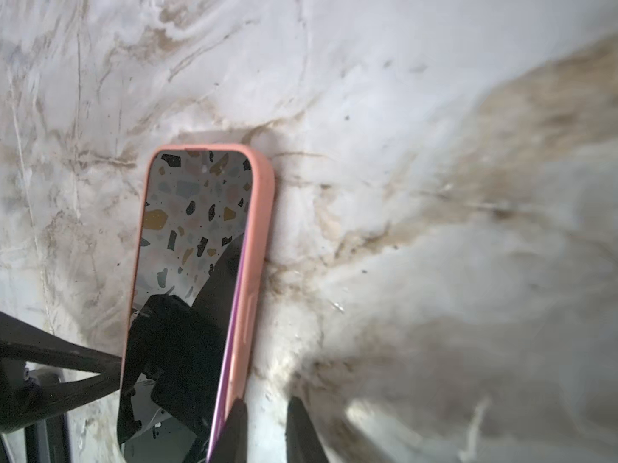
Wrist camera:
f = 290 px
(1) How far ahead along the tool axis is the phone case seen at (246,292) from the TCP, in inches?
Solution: Approx. 0.8 in
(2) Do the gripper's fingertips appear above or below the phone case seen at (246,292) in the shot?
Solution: Below
